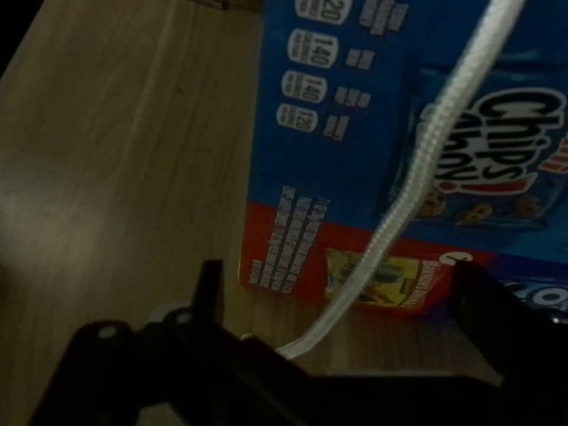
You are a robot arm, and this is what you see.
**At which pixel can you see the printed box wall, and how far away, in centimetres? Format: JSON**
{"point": [274, 160], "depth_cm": 16.6}

